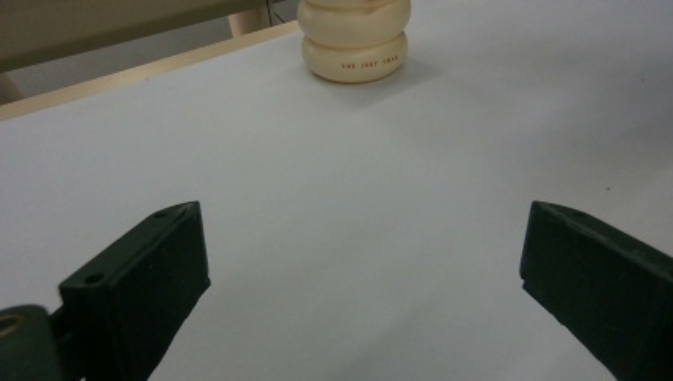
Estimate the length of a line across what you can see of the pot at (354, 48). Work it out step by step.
Real size: about 9.8 cm
Edges: (302, 42), (407, 42)
Size in the image = 407 - 302 = 105 px
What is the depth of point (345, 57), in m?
0.301
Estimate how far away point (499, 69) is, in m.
0.334
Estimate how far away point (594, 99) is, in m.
0.288
